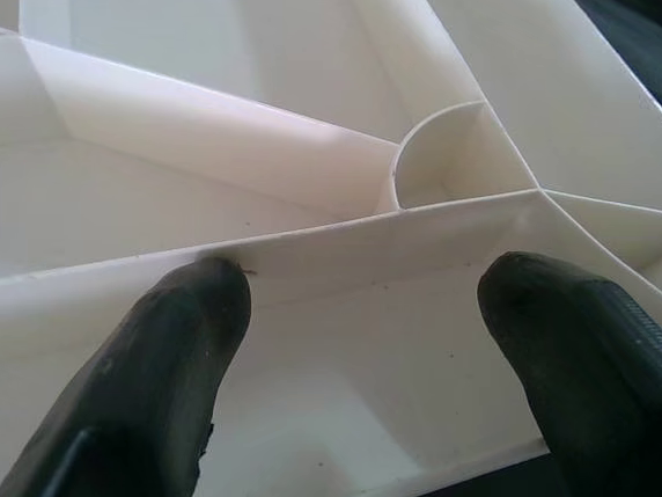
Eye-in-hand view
**Question:** Determine whether the point at [272, 203] is positioned at a distance of less than 0.07 m from the camera.
**Answer:** no

**Question:** Nearer to camera: the point at [153, 335], or the point at [471, 131]?
**Answer:** the point at [153, 335]

**Question:** Estimate depth: the point at [326, 415]. (in meters)
**Answer:** approximately 0.115 m

**Question:** ok so the point at [179, 280] and the point at [306, 139], which one is further away from the camera in this shot
**Answer:** the point at [306, 139]

**Question:** What depth does the camera see the point at [492, 292] at in meters?
**Answer:** approximately 0.094 m

**Question:** What distance is there between the point at [179, 280] and the point at [471, 131] in meters?
**Answer:** approximately 0.100 m

